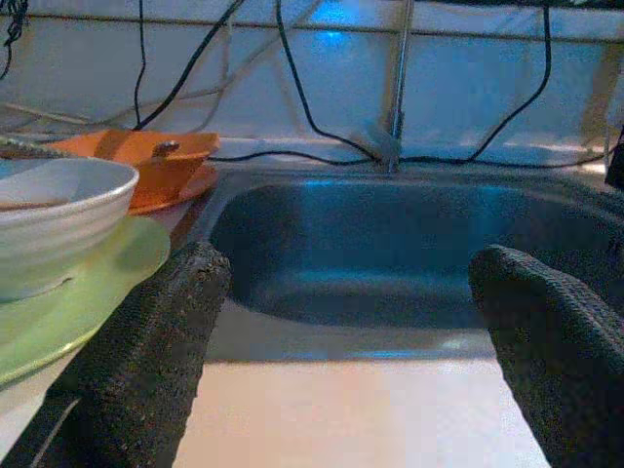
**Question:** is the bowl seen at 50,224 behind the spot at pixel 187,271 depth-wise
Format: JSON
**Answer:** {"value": true}

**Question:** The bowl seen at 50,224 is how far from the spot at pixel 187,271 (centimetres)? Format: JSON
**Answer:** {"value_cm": 16.9}

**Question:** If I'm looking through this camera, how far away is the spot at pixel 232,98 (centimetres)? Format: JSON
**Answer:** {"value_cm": 57.8}

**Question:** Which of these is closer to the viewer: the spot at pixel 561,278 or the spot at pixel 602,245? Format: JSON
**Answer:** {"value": "spot at pixel 561,278"}

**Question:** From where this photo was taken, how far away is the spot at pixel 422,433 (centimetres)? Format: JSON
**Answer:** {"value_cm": 17.1}

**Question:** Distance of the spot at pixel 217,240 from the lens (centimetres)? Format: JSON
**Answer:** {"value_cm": 40.5}

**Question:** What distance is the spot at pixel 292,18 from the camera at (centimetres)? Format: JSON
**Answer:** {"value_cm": 53.1}

